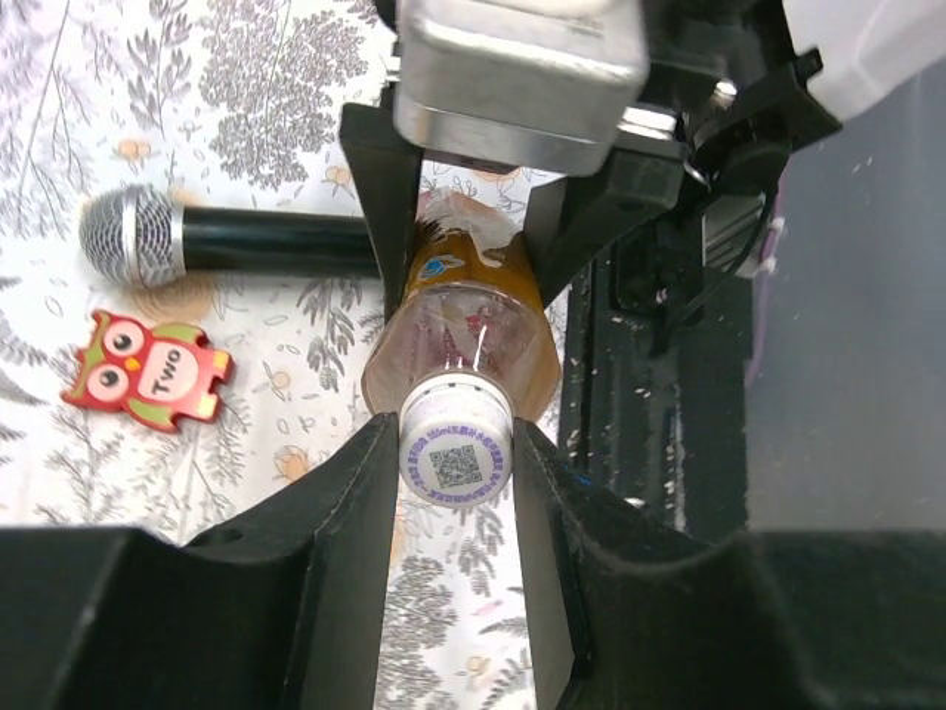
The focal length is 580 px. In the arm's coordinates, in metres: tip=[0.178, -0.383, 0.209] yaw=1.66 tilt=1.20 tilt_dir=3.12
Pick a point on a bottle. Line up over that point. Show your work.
Bottle: pixel (464, 358)
Spot straight below the gripper: (456, 430)
Error right in the picture ≈ 0.005 m
Error up in the picture ≈ 0.023 m
Picture right, in the arm's axes = (cos(yaw), sin(yaw)) = (cos(1.66), sin(1.66)) = (-0.089, 0.996)
Picture up, in the arm's axes = (-sin(yaw), cos(yaw)) = (-0.996, -0.089)
Move = error right × picture right + error up × picture up = 0.005 × (-0.089, 0.996) + 0.023 × (-0.996, -0.089) = (-0.023, 0.003) m
Target = tip + move = (0.178, -0.383) + (-0.023, 0.003) = (0.155, -0.380) m
Distance to move = √((-0.023)² + 0.003²) = 0.023 m
Lined up to begin with (within 0.02 m)? 0.023 ≥ 0.02, so no
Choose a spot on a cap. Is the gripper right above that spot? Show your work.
Cap: pixel (454, 414)
Spot straight below the gripper: (456, 430)
Error right in the picture ≈ -0.003 m
Error up in the picture ≈ 0.002 m
Picture right, in the arm's axes = (cos(yaw), sin(yaw)) = (cos(1.66), sin(1.66)) = (-0.089, 0.996)
Picture up, in the arm's axes = (-sin(yaw), cos(yaw)) = (-0.996, -0.089)
Move = error right × picture right + error up × picture up = -0.003 × (-0.089, 0.996) + 0.002 × (-0.996, -0.089) = (-0.002, -0.003) m
Target = tip + move = (0.178, -0.383) + (-0.002, -0.003) = (0.176, -0.386) m
Distance to move = √((-0.002)² + (-0.003)²) = 0.004 m
Lined up (within 0.02 m)? 0.004 < 0.02, so yes
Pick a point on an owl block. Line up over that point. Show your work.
Owl block: pixel (155, 373)
Spot straight below the gripper: (456, 430)
Error right in the picture ≈ -0.112 m
Error up in the picture ≈ 0.052 m
Picture right, in the arm's axes = (cos(yaw), sin(yaw)) = (cos(1.66), sin(1.66)) = (-0.089, 0.996)
Picture up, in the arm's axes = (-sin(yaw), cos(yaw)) = (-0.996, -0.089)
Move = error right × picture right + error up × picture up = -0.112 × (-0.089, 0.996) + 0.052 × (-0.996, -0.089) = (-0.042, -0.116) m
Target = tip + move = (0.178, -0.383) + (-0.042, -0.116) = (0.136, -0.499) m
Distance to move = √((-0.042)² + (-0.116)²) = 0.123 m
Lined up to begin with (within 0.02 m)? 0.123 ≥ 0.02, so no
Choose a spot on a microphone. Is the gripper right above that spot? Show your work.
Microphone: pixel (139, 237)
Spot straight below the gripper: (456, 430)
Error right in the picture ≈ -0.121 m
Error up in the picture ≈ 0.109 m
Picture right, in the arm's axes = (cos(yaw), sin(yaw)) = (cos(1.66), sin(1.66)) = (-0.089, 0.996)
Picture up, in the arm's axes = (-sin(yaw), cos(yaw)) = (-0.996, -0.089)
Move = error right × picture right + error up × picture up = -0.121 × (-0.089, 0.996) + 0.109 × (-0.996, -0.089) = (-0.098, -0.130) m
Target = tip + move = (0.178, -0.383) + (-0.098, -0.130) = (0.080, -0.513) m
Distance to move = √((-0.098)² + (-0.130)²) = 0.163 m
Lined up (within 0.02 m)? 0.163 ≥ 0.02, so no
